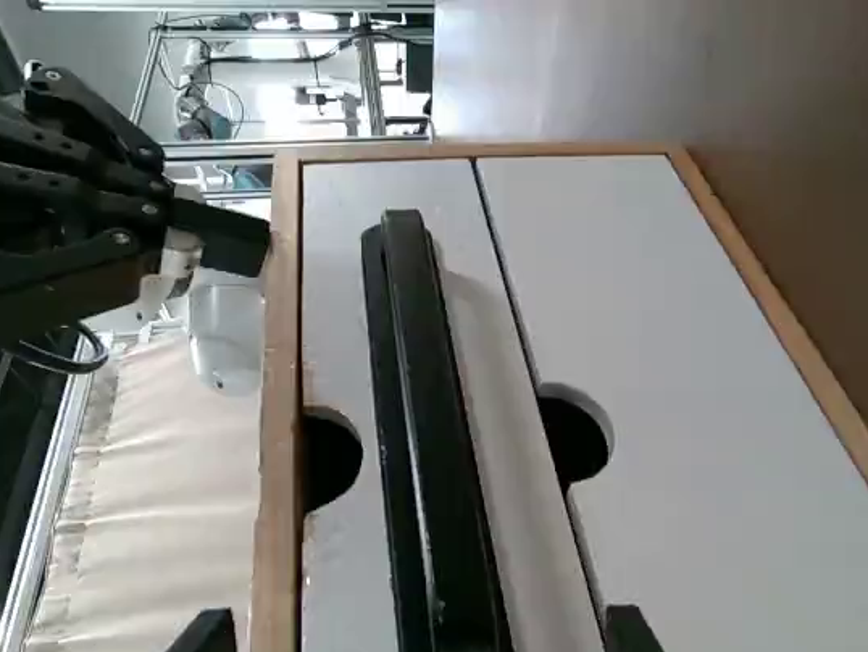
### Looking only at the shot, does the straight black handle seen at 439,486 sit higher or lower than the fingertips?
higher

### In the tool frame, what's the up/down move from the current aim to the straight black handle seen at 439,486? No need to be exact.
30 millimetres up

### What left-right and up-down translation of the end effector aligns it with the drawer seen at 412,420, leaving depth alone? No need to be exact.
4 millimetres left, 45 millimetres up

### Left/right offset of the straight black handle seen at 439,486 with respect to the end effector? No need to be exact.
3 millimetres right

